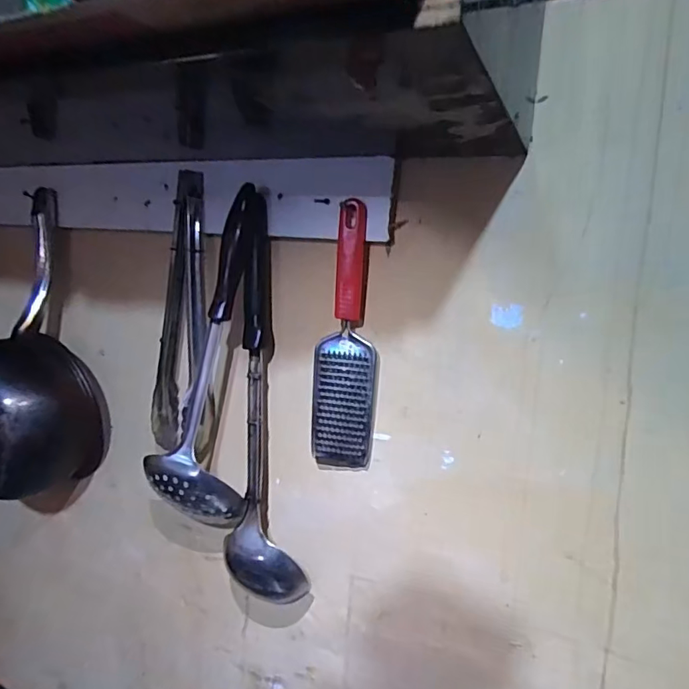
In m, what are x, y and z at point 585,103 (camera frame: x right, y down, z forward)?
(0.172, -0.172, 0.366)

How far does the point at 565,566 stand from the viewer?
0.40 meters

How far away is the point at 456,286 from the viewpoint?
420mm

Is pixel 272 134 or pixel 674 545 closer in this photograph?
pixel 674 545

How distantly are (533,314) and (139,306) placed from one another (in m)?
0.43

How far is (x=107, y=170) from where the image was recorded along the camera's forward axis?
0.55 metres

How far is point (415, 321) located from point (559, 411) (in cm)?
13.3

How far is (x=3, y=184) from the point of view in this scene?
2.371 ft

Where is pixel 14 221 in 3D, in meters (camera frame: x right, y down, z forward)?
(-0.488, -0.182, 0.757)

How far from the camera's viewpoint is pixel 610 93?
359 millimetres

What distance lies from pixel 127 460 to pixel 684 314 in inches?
22.29

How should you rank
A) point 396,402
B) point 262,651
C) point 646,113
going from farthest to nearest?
1. point 262,651
2. point 396,402
3. point 646,113

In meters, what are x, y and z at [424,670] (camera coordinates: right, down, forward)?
(0.072, 0.293, 0.459)

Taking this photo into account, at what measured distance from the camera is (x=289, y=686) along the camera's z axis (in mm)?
524

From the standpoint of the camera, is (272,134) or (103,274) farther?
(103,274)

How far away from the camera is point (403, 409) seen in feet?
1.47

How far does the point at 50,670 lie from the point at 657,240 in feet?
2.81

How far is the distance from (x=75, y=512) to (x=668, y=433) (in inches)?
25.71

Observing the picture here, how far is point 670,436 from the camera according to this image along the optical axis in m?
0.36

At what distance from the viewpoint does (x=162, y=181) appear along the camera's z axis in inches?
20.90

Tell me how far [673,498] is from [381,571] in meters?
0.25

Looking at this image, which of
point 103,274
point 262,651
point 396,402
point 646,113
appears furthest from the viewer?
point 103,274

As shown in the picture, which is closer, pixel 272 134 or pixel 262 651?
pixel 272 134
